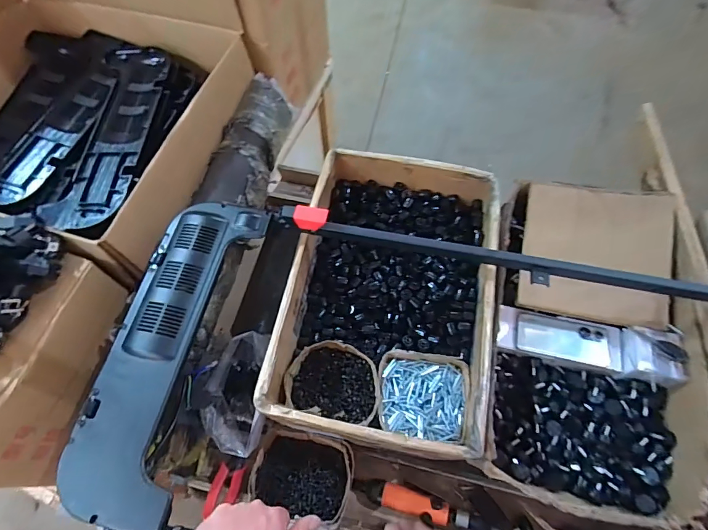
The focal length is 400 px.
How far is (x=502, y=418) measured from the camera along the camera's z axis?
0.716 m

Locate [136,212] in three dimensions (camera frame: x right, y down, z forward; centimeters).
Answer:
(-36.5, -8.8, 67.4)

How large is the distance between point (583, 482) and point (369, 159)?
0.689 m

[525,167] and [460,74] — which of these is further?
[460,74]

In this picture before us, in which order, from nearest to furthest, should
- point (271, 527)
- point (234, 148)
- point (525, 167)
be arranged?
1. point (271, 527)
2. point (234, 148)
3. point (525, 167)

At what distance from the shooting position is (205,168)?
819 millimetres

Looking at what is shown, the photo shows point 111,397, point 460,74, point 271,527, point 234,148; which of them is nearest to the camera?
point 271,527

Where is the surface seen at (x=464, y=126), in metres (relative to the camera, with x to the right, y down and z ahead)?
(0.587, -0.734, 2.128)

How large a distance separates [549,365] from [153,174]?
790 millimetres

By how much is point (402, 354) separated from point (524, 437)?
256mm

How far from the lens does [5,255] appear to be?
2.000 feet

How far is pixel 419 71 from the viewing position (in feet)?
7.266

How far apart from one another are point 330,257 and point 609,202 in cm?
56.7

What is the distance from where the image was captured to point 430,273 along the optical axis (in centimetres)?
80.4

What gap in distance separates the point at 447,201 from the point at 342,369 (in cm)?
41.6

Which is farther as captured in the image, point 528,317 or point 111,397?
point 528,317

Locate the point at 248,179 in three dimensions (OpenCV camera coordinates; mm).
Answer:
(-206, -167, 786)

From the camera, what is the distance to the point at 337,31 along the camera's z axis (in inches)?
96.39

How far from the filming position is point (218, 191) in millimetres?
769

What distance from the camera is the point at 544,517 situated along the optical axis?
706mm

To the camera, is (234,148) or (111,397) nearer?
(111,397)

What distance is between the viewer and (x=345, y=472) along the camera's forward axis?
69.2 centimetres

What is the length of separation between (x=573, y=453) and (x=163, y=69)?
110.7 cm
